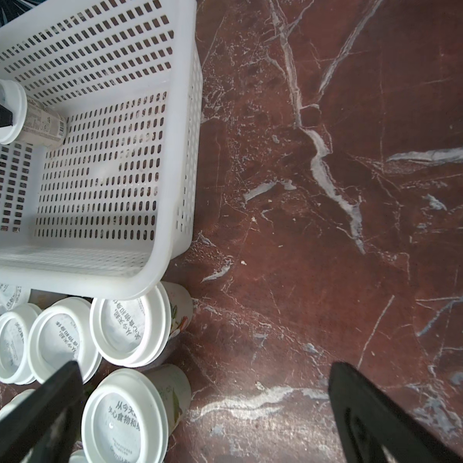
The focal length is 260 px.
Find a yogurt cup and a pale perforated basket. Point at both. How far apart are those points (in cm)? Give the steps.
Yogurt cup: at (134, 326), depth ≈ 21.5 cm
Pale perforated basket: at (72, 219), depth ≈ 35.1 cm
Offset across the image ≈ 14.8 cm
Depth offset = 35.1 - 21.5 = 13.6 cm
Total distance = √(offset across the image² + depth offset²) = √(14.8² + 13.6²) = 20.1 cm
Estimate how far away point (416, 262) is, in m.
0.19
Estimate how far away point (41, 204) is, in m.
0.38
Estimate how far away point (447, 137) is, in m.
0.20
